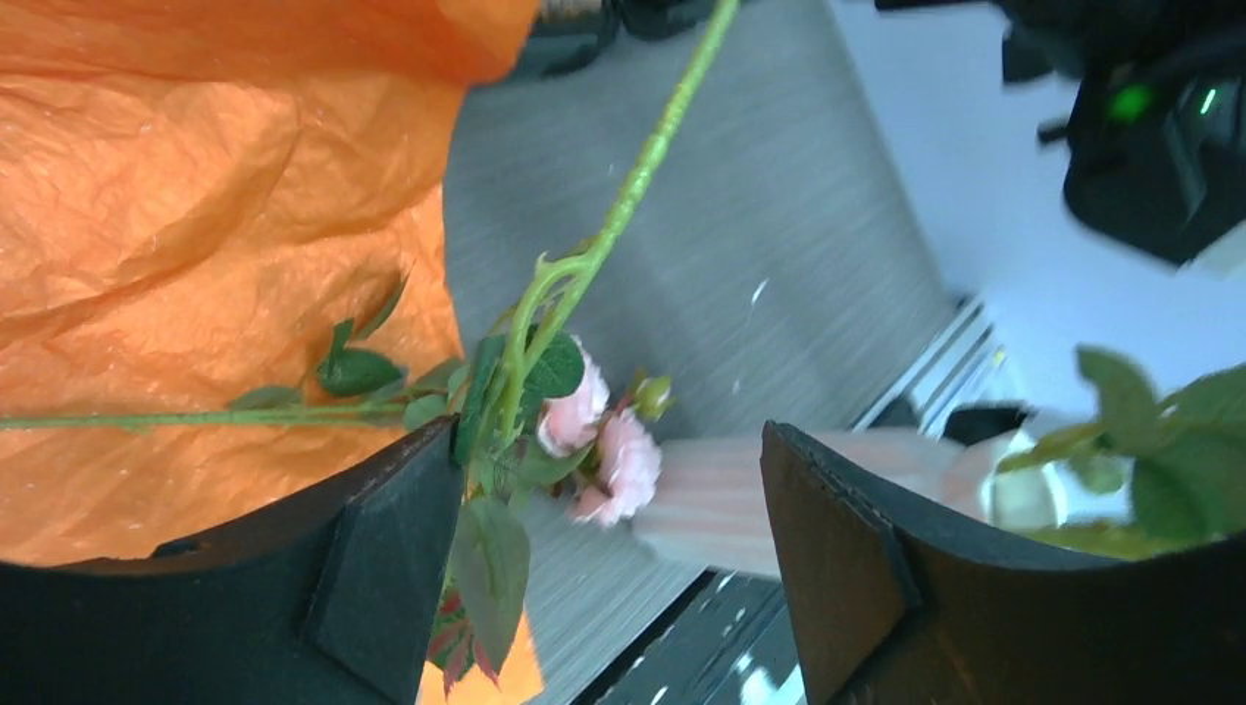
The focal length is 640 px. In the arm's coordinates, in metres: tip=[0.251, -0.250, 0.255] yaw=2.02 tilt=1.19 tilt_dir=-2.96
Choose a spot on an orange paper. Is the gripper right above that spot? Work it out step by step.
Orange paper: pixel (227, 128)
Going straight down, the gripper lands at: (372, 474)
Offset right in the image ≈ -0.089 m
Offset up in the image ≈ 0.153 m
Image right, in the arm's axes = (cos(yaw), sin(yaw)) = (cos(2.02), sin(2.02)) = (-0.434, 0.901)
Image up, in the arm's axes = (-sin(yaw), cos(yaw)) = (-0.901, -0.434)
Move = offset right × image right + offset up × image up = -0.089 × (-0.434, 0.901) + 0.153 × (-0.901, -0.434) = (-0.099, -0.147) m
Target = tip + move = (0.251, -0.250) + (-0.099, -0.147) = (0.152, -0.397) m
Length of the move = √((-0.099)² + (-0.147)²) = 0.177 m
Lined up (within 0.02 m)? 0.177 ≥ 0.02, so no
